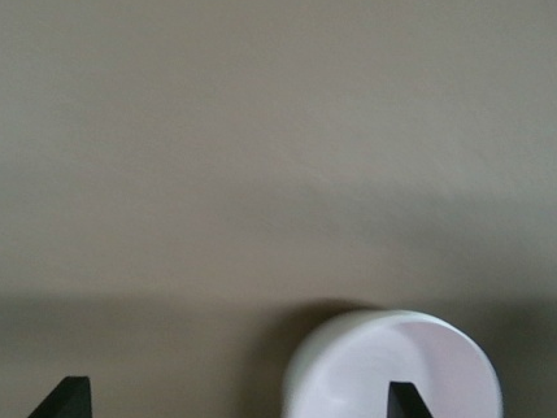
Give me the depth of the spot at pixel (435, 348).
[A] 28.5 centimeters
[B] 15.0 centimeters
[A] 28.5 centimeters
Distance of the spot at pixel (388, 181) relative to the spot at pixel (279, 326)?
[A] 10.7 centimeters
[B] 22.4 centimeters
[A] 10.7 centimeters
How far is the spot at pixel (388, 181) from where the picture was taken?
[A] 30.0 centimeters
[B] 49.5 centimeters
[A] 30.0 centimeters
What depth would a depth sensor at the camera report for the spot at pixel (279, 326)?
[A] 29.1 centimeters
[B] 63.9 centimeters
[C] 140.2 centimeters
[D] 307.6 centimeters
[A] 29.1 centimeters
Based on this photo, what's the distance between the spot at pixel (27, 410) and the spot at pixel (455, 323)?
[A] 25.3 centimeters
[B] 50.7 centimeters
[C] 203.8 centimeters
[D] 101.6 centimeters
[A] 25.3 centimeters
